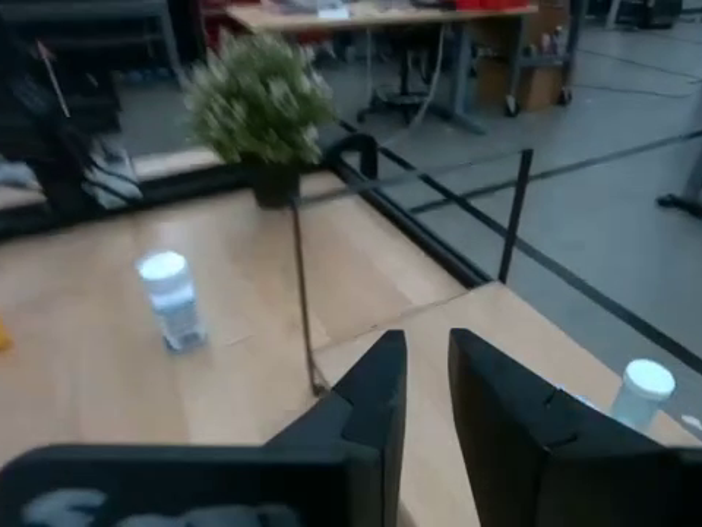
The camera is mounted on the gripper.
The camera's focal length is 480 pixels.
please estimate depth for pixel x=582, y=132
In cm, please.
The camera is 316.6 cm from pixel x=582, y=132.
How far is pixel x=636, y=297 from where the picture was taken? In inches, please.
Close to 68.7 in.
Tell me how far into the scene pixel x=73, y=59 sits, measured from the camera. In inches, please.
Somewhere near 152.8 in.
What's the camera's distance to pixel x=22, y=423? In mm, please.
Its depth is about 389 mm.
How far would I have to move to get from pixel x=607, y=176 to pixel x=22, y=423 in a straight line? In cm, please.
Approximately 288.0 cm.
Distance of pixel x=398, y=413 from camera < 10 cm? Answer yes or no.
Yes
